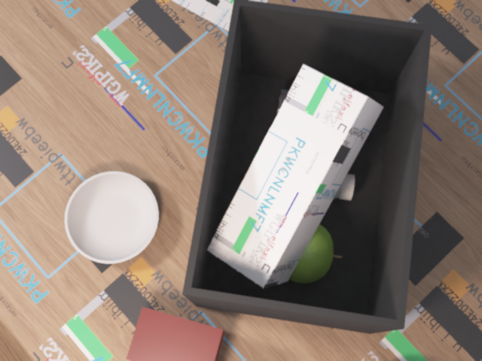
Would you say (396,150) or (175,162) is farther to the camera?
(175,162)

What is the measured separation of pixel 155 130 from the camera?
2.669 feet

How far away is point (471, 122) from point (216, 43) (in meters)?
0.332

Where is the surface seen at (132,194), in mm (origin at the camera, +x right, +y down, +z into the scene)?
(-129, 17, 787)

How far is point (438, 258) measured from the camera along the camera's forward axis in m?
0.771

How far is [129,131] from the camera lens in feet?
2.668

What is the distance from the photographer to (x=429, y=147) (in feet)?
2.641

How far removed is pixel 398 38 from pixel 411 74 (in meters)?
0.041

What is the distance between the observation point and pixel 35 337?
0.752 m

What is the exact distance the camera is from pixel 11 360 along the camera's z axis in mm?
1536

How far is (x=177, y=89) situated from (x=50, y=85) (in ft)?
0.526

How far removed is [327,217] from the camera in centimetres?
78.1

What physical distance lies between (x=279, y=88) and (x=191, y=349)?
335 millimetres

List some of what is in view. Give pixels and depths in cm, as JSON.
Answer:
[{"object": "bowl", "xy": [111, 217], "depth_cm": 78.2}]

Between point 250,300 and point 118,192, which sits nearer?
point 250,300

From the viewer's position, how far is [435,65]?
2.729 ft

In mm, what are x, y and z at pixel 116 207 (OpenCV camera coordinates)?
(-148, 33, 785)

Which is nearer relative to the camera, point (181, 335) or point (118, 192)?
point (181, 335)
